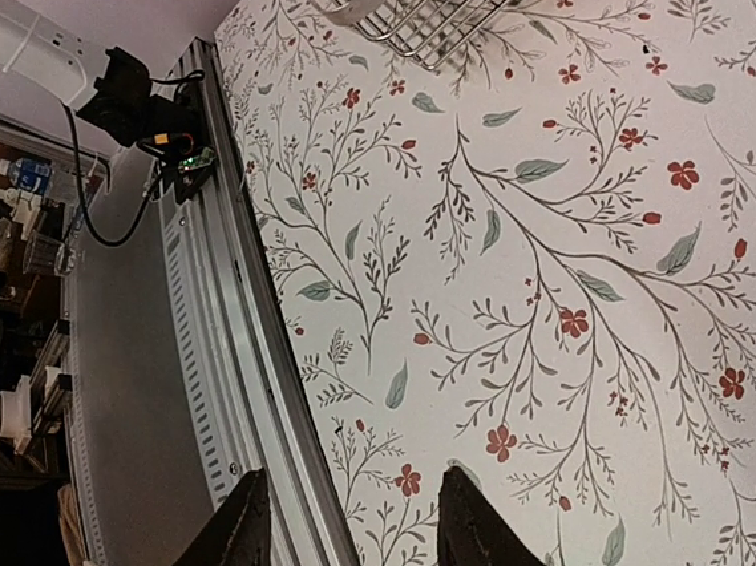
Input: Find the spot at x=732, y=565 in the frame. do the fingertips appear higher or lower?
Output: higher
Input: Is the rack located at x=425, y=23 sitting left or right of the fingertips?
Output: right
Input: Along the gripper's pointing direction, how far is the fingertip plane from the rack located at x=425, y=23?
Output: 30.5 cm
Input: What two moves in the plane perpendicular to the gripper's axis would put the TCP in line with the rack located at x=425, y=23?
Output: right 6.3 cm; up 11.7 cm
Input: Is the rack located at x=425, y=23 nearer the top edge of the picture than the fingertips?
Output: yes
